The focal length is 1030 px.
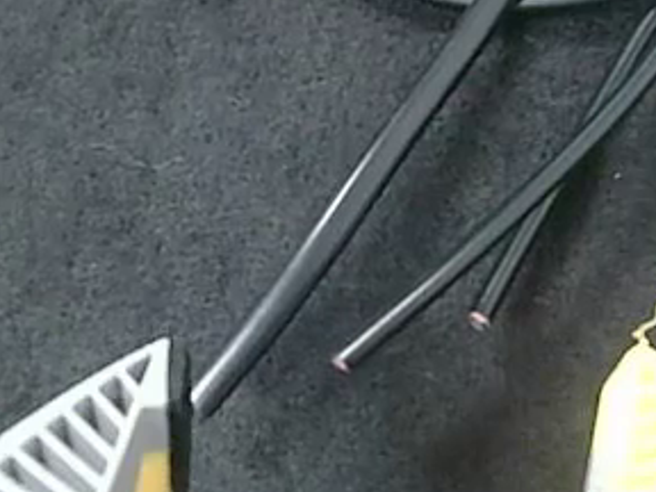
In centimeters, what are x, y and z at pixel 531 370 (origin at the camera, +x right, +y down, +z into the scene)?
(2.9, 1.7, 15.1)

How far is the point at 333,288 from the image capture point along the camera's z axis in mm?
158

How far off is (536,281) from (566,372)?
0.044ft

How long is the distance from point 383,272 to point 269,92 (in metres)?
0.035

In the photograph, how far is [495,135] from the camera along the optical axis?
15.9 centimetres

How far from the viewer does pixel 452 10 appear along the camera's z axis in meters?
0.164

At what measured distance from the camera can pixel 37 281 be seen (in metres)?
0.168

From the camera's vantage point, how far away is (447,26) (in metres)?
0.165

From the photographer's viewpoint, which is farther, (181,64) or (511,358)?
(181,64)

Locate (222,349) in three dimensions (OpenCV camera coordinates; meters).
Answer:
(-0.016, 0.016, 0.159)

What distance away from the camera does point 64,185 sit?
170 millimetres

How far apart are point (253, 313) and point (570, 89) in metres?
0.059

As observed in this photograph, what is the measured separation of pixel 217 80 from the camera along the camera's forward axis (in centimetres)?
17.0

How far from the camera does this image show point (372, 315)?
156 mm

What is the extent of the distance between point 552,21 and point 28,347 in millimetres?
97

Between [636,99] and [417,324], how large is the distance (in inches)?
1.72

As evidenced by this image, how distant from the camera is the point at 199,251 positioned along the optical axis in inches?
6.44

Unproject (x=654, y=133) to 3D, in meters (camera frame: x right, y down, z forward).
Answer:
(0.047, -0.016, 0.155)
